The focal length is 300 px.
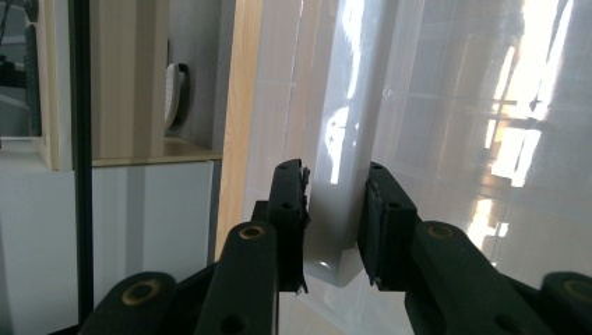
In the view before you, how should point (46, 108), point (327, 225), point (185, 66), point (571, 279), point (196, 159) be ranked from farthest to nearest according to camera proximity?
point (185, 66) > point (196, 159) > point (46, 108) > point (327, 225) > point (571, 279)

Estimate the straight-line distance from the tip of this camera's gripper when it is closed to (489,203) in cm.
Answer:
20.4

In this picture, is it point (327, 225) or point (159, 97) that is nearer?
point (327, 225)

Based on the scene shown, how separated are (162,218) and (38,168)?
0.520 meters

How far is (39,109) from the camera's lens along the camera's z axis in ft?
4.060

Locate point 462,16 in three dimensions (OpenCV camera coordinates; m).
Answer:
(0.140, -0.125, 0.250)

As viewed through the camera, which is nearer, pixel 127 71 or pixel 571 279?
pixel 571 279

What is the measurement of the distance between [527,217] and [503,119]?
0.078m

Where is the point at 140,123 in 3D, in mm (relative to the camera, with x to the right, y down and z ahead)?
(-682, -187, 1325)

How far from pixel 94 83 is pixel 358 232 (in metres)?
1.400

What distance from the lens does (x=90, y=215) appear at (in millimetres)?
959

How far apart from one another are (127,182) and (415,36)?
4.407 ft

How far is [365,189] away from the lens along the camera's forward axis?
95 millimetres

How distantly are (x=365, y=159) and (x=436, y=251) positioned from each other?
0.035 metres

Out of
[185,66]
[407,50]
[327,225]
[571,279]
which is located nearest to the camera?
[571,279]

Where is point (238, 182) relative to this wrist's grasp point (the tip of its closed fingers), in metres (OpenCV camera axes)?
(-0.106, 0.020, 0.394)

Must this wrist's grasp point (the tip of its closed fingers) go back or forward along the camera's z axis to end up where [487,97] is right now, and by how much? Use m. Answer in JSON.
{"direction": "forward", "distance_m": 0.131}

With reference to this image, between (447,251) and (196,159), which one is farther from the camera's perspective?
(196,159)

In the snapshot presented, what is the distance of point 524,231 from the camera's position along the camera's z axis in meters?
0.232

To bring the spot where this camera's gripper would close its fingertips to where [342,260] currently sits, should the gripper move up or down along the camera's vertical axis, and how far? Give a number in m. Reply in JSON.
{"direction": "down", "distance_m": 0.023}

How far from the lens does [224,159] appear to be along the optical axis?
1.746 ft

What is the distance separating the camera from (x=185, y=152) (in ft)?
5.120

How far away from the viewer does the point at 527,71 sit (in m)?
0.223

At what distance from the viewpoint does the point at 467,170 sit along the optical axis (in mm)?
260

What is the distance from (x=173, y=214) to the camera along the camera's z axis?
1.481 metres

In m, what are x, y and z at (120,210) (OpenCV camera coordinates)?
(-0.762, 0.192, 1.313)

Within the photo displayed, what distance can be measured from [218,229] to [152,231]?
1042 mm
